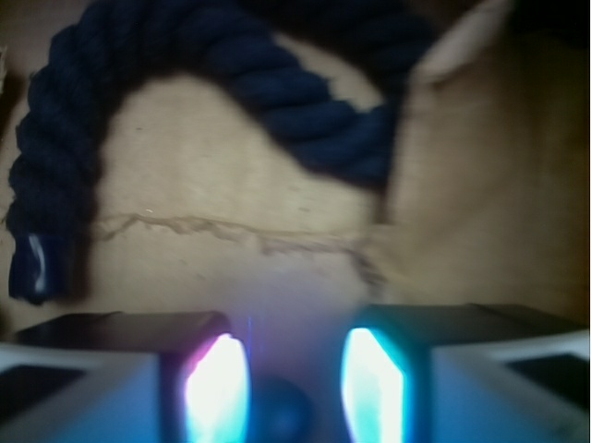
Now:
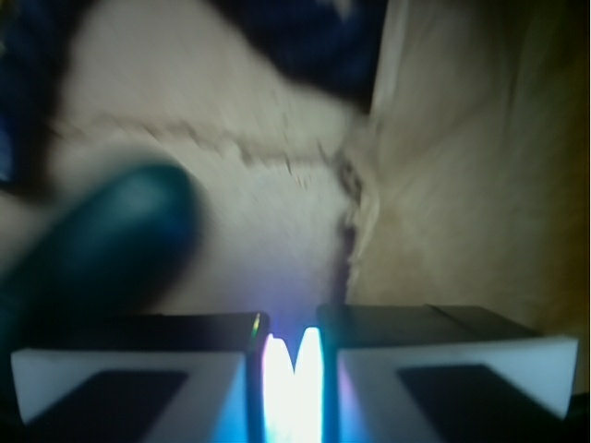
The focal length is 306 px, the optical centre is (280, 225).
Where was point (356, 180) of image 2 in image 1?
[375, 274]
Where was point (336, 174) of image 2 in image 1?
[354, 262]
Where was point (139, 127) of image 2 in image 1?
[166, 226]
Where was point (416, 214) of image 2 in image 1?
[437, 298]
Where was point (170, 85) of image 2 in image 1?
[193, 183]
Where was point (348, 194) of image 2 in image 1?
[367, 282]
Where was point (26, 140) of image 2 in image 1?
[61, 248]
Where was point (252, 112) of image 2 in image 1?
[272, 205]
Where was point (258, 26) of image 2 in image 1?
[275, 128]
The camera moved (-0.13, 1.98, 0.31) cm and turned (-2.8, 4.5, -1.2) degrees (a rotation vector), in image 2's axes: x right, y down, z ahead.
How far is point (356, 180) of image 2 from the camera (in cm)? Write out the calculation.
Match in image 1: (375, 274)
Lens distortion: small
Without the rotation = (375, 274) rotated by (2.8, -4.5, 1.2) degrees = (348, 260)
Parallax in y = 260 - 180 = 80 px
Pixels from centre = 260 - 225 = 35 px
Depth = (focal length * move down - pixels from centre * move ahead) / parallax = (306 * 1.98 - 35 * 0.31) / 80 = (605.88 - 10.85) / 80 = 595.03 / 80 = 7.4 cm
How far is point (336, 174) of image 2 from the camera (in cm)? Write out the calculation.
Match in image 1: (354, 262)
Lens distortion: small
Without the rotation = (354, 262) rotated by (2.8, -4.5, 1.2) degrees = (328, 248)
Parallax in y = 248 - 174 = 74 px
Pixels from centre = 248 - 225 = 23 px
Depth = (focal length * move down - pixels from centre * move ahead) / parallax = (306 * 1.98 - 23 * 0.31) / 74 = (605.88 - 7.13) / 74 = 598.75 / 74 = 8.1 cm
